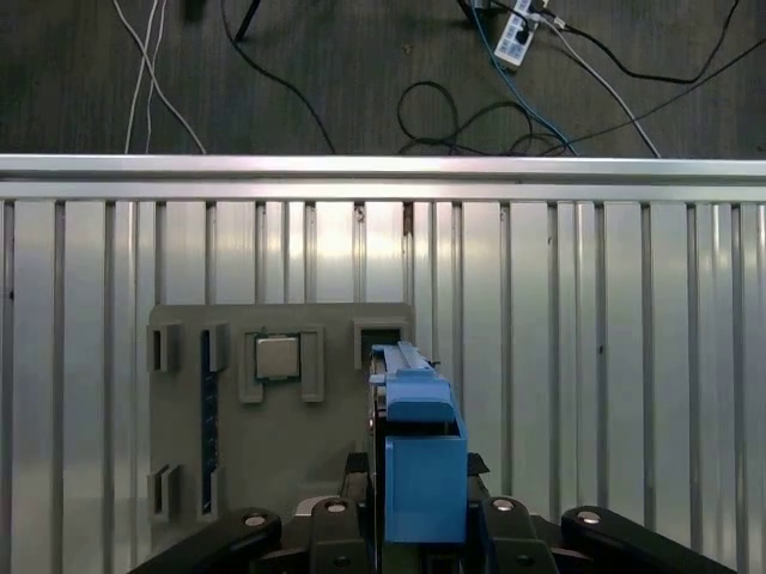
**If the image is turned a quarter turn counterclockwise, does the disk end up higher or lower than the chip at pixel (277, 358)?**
higher

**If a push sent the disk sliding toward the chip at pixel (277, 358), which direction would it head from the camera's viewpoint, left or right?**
left

